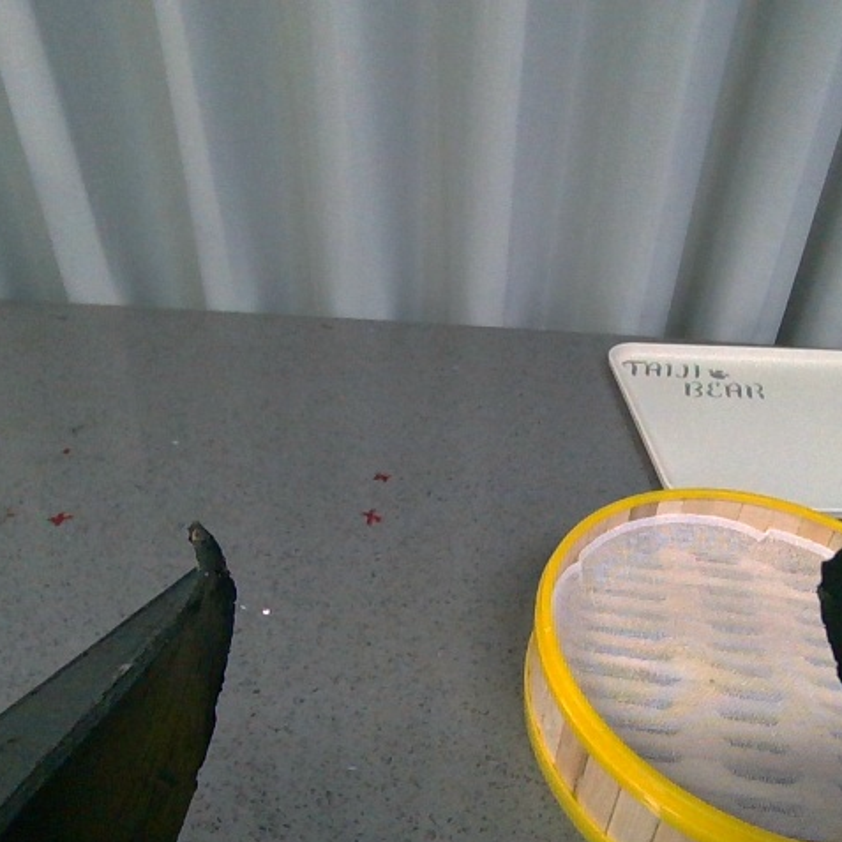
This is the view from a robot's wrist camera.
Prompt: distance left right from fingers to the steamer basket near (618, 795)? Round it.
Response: 5 cm right.

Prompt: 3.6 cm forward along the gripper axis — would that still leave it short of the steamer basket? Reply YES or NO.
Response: YES.

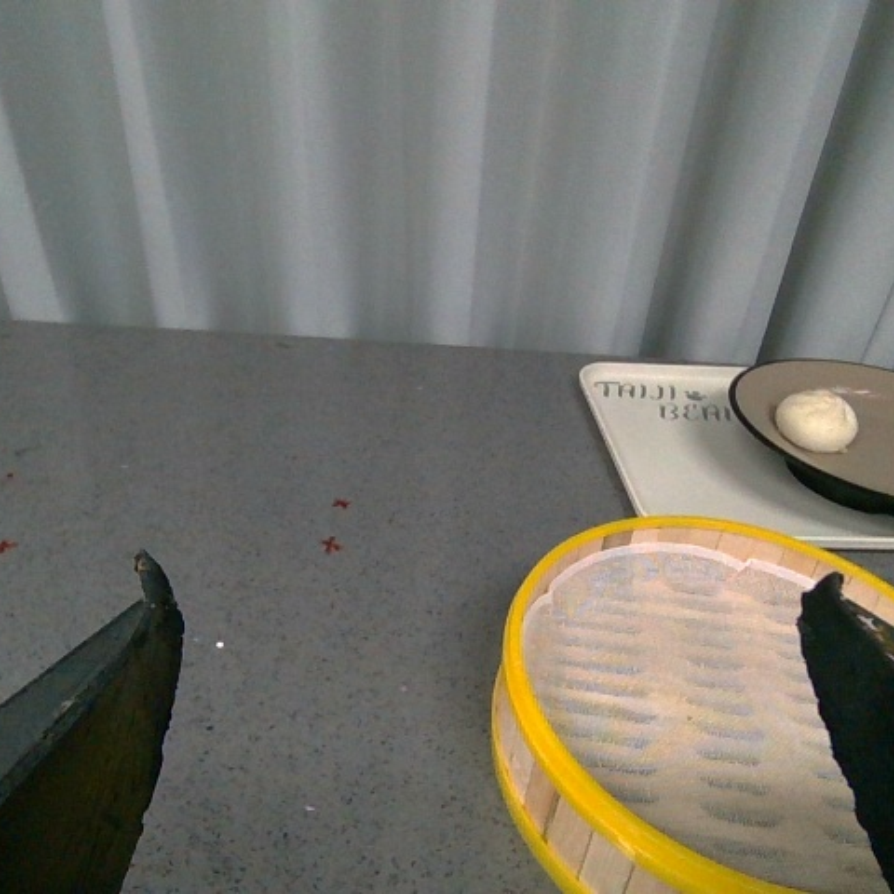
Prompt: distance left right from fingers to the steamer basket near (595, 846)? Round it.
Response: 6 cm right.

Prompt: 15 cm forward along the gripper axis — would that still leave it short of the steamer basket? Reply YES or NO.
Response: NO.

